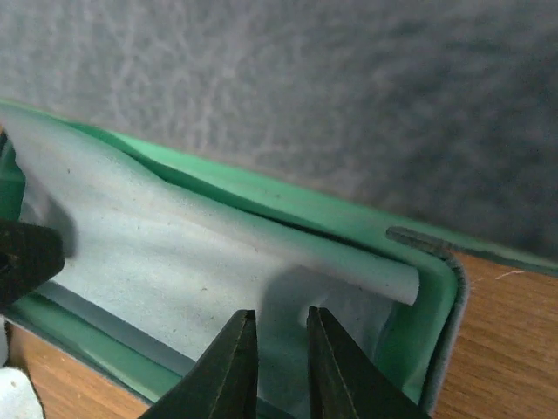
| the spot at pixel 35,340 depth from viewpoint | 0.13 metres |
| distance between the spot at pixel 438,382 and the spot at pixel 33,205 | 0.15 metres |
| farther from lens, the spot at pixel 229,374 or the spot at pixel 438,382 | the spot at pixel 438,382 |
